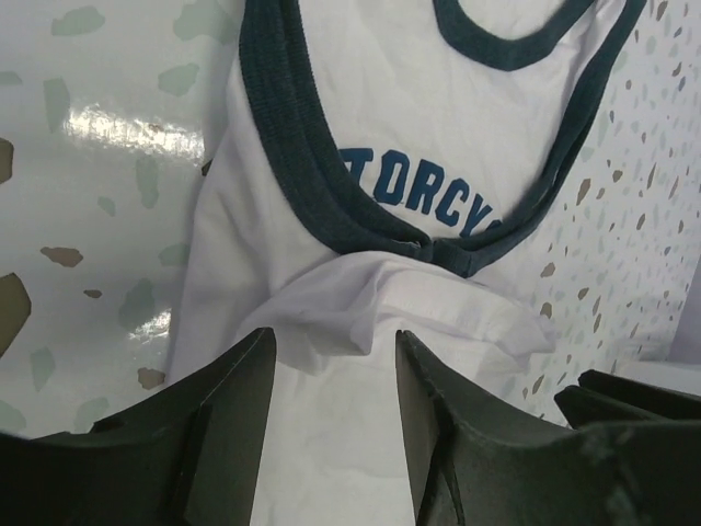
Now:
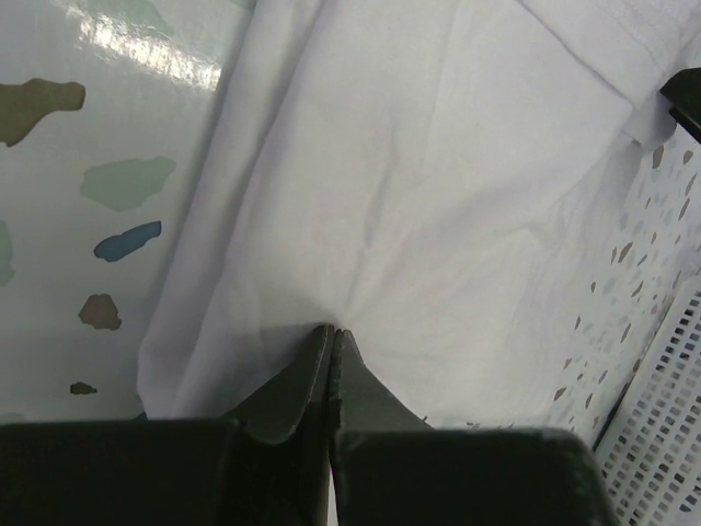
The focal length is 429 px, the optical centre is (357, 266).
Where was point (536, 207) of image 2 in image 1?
hidden
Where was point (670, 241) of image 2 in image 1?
[591, 349]
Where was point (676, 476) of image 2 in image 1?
out of view
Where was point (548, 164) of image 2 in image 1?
hidden
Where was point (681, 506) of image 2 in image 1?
out of view
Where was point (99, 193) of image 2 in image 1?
out of view
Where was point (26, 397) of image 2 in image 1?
out of view
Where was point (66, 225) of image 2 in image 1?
out of view
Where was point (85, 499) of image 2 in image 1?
on the gripper
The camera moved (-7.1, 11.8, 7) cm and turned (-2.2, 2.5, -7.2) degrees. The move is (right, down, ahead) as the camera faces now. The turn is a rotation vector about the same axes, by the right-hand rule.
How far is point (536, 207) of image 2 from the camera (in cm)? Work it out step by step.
Same point in image 1: hidden, so can't triangulate
Depth by eye ≈ 19.7 cm
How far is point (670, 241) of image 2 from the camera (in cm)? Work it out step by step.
Same point in image 1: (591, 349)
Lens distortion: small
With the camera's turn undone = (591, 349) rotated by (2.2, -2.5, 7.2) degrees = (555, 357)
Parallax in y = 357 - 241 = 116 px
Pixels from centre = 357 - 266 = 91 px
Depth = (focal length * move down - pixels from centre * move ahead) / parallax = (429 * 11.8 - 91 * 7) / 116 = (5062.2 - 637) / 116 = 4425.2 / 116 = 38.1 cm
